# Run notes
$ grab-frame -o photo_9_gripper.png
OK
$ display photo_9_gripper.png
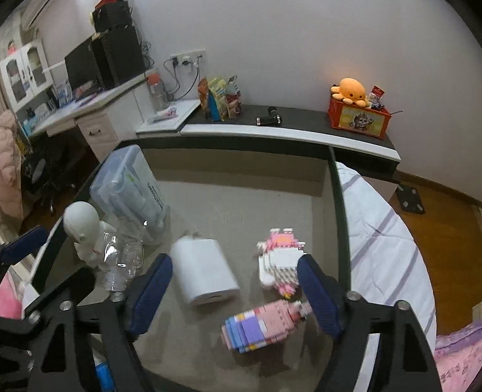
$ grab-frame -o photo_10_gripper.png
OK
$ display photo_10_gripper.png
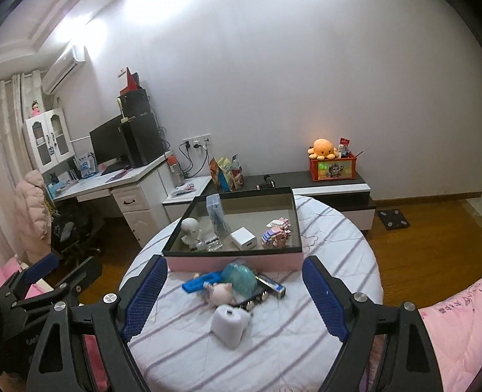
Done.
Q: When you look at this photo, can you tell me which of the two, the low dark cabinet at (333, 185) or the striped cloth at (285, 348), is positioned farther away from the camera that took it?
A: The low dark cabinet, it's more distant.
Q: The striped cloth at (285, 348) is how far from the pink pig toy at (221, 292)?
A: Somewhere around 5.4 inches.
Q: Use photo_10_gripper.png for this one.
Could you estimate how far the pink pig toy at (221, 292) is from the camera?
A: Around 11.4 inches.
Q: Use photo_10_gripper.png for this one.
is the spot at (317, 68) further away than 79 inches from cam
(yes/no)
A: No
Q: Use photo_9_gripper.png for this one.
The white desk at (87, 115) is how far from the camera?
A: 29.7 inches.
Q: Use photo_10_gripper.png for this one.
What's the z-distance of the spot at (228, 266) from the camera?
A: Close to 12.4 inches.
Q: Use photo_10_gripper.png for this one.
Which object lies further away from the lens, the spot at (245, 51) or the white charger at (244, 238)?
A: That would be the spot at (245, 51).
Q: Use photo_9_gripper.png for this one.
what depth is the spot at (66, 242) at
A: 6.0 inches, roughly.
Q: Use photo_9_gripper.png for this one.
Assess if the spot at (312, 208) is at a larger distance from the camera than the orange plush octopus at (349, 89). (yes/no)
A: No
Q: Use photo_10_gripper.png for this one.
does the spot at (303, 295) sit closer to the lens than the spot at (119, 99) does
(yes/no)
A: Yes
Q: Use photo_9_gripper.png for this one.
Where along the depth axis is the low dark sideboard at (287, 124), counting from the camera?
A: 36.6 inches or so.
